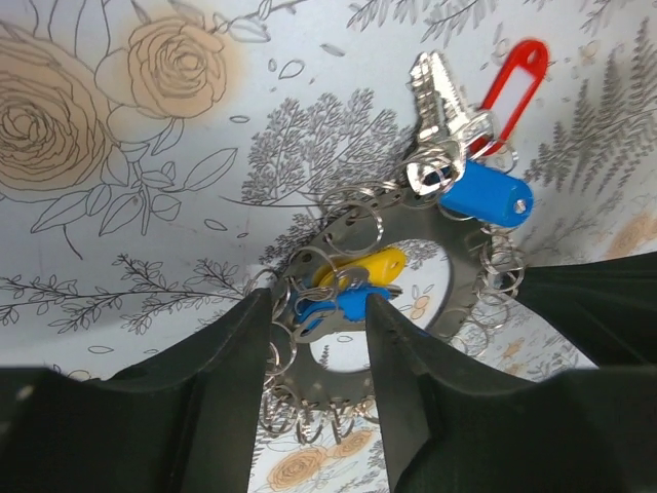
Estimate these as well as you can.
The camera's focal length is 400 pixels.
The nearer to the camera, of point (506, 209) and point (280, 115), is point (280, 115).
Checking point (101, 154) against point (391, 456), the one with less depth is point (391, 456).
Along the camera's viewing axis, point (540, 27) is 159mm out.
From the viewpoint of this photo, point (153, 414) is 47mm away.
